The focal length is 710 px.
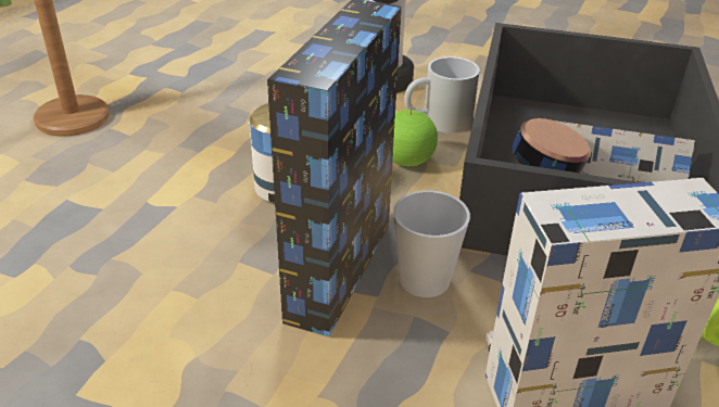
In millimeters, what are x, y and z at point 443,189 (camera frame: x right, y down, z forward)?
(110, -19, 921)

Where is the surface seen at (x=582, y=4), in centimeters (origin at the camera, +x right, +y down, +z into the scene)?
(47.1, -41.9, 146.5)

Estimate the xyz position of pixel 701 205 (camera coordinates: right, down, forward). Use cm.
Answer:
(26.4, 0.2, 53.6)

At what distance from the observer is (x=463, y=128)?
1036mm

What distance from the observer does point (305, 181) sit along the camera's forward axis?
60.6cm

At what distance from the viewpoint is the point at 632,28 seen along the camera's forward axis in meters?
1.369

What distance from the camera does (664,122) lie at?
107.0 centimetres

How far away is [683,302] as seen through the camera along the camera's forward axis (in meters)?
0.558

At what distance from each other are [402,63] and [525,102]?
0.207 meters

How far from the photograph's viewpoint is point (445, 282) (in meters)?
0.755

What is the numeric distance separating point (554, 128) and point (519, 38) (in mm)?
296

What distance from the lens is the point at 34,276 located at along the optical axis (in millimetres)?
777

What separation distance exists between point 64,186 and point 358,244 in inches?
16.34

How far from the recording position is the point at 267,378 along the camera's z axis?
67.1cm

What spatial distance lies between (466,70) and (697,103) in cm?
32.3

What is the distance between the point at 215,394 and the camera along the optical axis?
656 mm

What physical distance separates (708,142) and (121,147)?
773 mm
